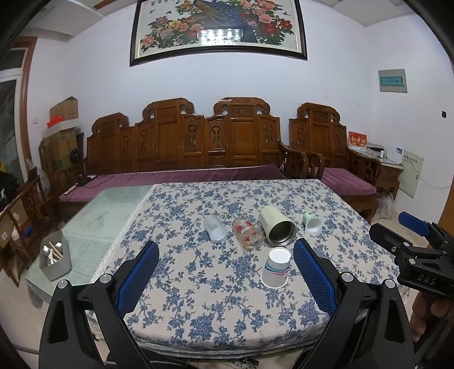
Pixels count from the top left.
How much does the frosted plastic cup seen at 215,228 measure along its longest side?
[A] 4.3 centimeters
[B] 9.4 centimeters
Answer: B
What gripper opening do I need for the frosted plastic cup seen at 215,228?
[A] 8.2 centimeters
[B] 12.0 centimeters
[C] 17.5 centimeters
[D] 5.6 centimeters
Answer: D
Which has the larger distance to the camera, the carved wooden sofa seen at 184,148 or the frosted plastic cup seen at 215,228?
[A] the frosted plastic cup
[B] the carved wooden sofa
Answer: B
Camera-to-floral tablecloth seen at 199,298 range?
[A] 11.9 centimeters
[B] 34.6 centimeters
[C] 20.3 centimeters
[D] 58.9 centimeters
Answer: B
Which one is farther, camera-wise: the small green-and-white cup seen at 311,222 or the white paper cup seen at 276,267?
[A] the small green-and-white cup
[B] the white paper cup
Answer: A
